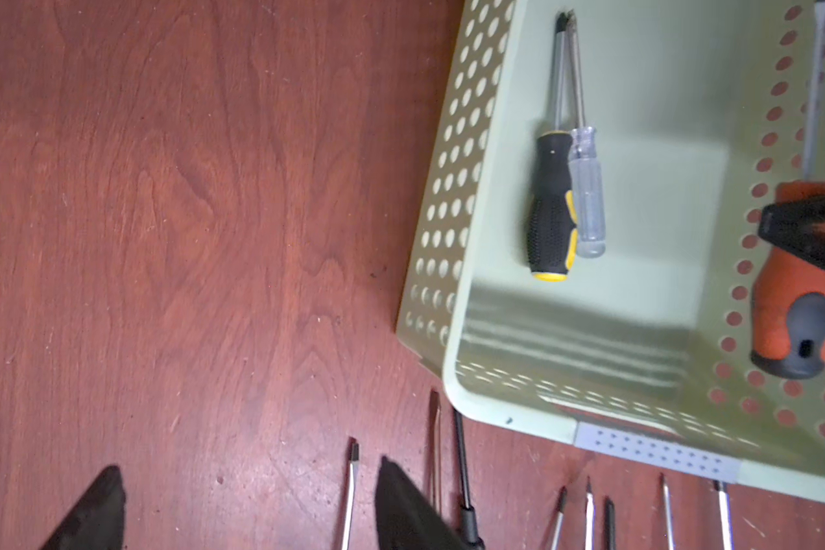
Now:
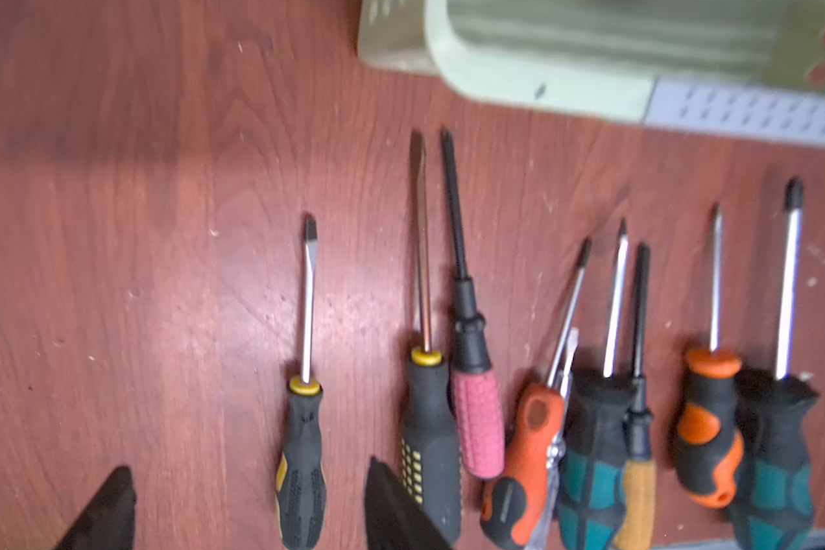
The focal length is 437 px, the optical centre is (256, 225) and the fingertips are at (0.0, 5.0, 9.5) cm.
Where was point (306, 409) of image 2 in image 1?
out of view
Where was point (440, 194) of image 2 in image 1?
[451, 438]
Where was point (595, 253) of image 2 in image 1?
[570, 500]
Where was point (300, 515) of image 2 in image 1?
out of view
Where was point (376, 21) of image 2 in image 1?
[410, 327]
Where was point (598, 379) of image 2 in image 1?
out of view
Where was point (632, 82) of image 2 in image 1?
[564, 421]
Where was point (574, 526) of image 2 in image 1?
out of view
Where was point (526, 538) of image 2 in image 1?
out of view
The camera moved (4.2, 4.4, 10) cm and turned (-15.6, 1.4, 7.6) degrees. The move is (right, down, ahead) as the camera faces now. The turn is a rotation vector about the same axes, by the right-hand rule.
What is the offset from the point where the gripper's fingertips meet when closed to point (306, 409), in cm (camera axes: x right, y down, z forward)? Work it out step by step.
In image 1: out of view, so can't triangulate
Estimated depth ≈ 20.9 cm
Right of the camera ≈ 2.4 cm
Down from the camera ≈ 8.3 cm
Offset = (right, down, depth) − fingertips = (2.4, 8.3, 20.9) − (0.0, 5.0, 9.5) = (2.4, 3.3, 11.4) cm
Would the fingertips close on that exact spot? no
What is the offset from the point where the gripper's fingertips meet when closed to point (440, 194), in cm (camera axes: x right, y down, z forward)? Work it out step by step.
In image 1: (451, 438)
Lens distortion: small, but non-square pixels can throw off triangulation
Estimated depth ≈ 20.6 cm
Right of the camera = (x − centre x) × depth ÷ focal length = (440 − 256) × 20.6 ÷ 437 = 8.7 cm
Down from the camera = (y − centre y) × depth ÷ focal length = (194 − 225) × 20.6 ÷ 437 = -1.5 cm
Offset = (right, down, depth) − fingertips = (8.7, -1.5, 20.6) − (0.0, 5.0, 9.5) = (8.7, -6.5, 11.1) cm
Would the fingertips close on that exact spot? no
